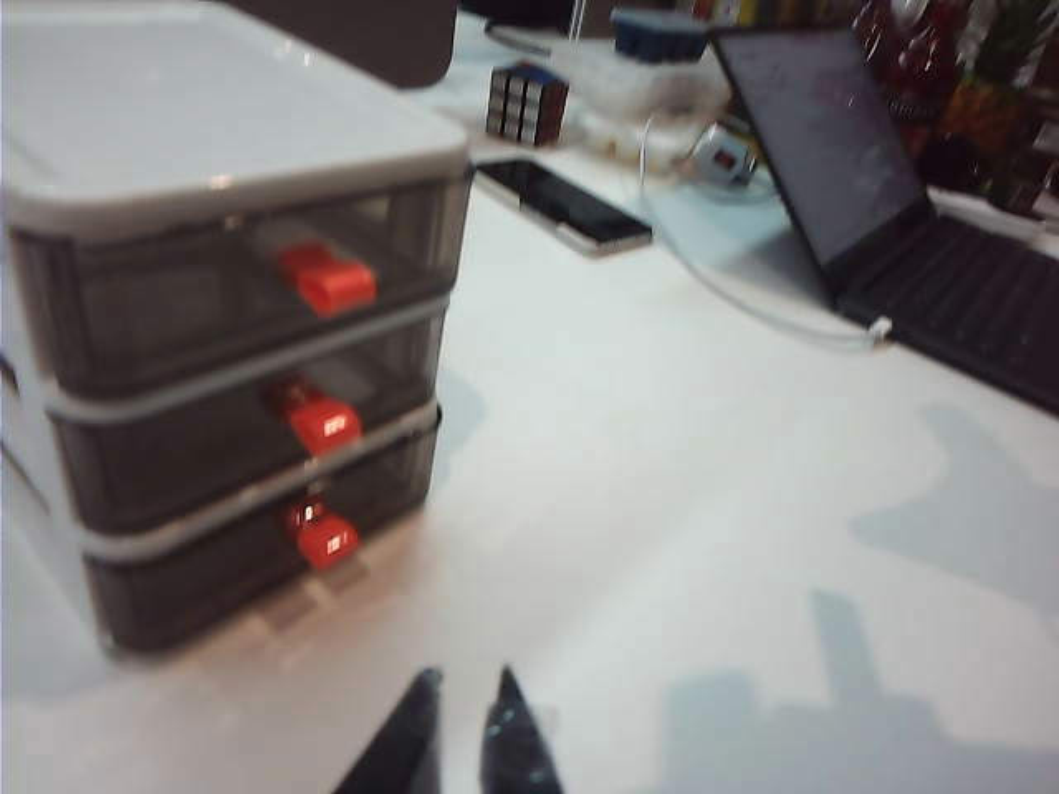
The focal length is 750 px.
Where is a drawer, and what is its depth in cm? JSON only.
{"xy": [138, 315], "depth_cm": 17.8}
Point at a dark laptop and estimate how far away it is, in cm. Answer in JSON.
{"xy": [965, 293], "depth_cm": 58.7}
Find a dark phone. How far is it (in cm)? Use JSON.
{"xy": [583, 219], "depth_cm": 58.6}
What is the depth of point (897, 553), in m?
0.35
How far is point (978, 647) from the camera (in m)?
0.31
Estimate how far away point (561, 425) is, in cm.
38.6
